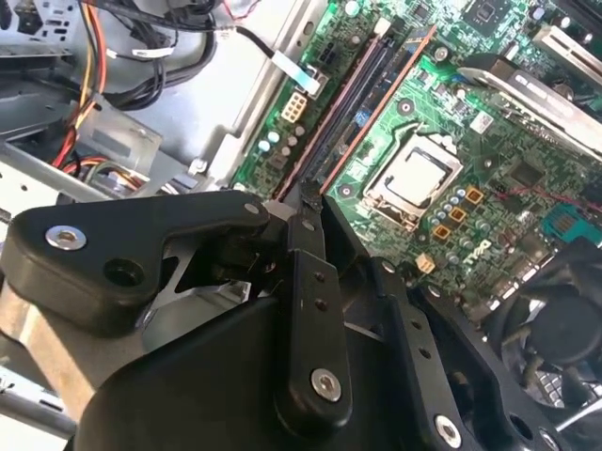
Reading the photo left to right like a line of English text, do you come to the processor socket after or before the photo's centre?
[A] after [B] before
[A] after
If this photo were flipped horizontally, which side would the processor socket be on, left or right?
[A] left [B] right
[A] left
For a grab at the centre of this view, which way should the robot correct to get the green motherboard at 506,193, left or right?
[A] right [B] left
[A] right
